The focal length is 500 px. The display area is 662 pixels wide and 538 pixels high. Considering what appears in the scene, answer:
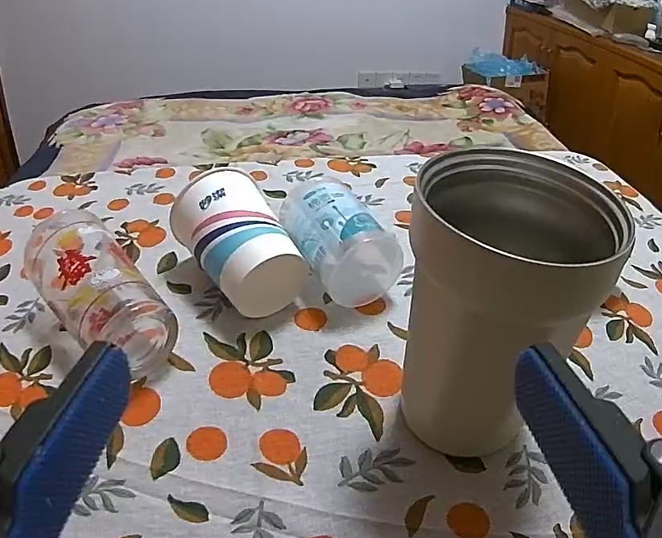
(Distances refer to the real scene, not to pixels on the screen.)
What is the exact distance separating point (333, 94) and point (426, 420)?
4.571 feet

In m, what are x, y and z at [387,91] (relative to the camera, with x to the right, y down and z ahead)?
(0.191, -0.587, 1.567)

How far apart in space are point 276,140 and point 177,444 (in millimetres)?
1037

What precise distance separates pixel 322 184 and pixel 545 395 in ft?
0.877

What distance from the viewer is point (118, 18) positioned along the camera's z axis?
71.96 inches

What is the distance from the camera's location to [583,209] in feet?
0.652

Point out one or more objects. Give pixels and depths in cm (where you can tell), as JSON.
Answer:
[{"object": "beige metal tumbler", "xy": [498, 303], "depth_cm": 16.1}, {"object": "glass", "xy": [99, 291]}, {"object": "floral bed", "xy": [296, 126], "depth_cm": 126.7}, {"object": "striped paper cup", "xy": [236, 242], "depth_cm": 29.1}, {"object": "clear printed cup", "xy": [349, 242]}]

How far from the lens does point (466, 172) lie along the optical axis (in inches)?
8.33

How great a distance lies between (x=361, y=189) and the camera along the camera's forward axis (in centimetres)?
45.5

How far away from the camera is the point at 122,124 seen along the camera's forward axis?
3.965 feet

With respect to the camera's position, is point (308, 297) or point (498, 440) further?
point (308, 297)

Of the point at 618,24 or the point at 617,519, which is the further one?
the point at 618,24

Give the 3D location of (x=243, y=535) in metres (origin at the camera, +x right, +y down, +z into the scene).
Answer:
(-0.039, 0.122, 0.200)

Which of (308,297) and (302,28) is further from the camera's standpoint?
(302,28)

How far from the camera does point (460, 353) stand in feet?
0.625

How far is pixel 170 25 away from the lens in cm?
190.4

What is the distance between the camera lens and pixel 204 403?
0.259 meters

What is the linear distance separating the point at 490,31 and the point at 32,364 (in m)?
2.504
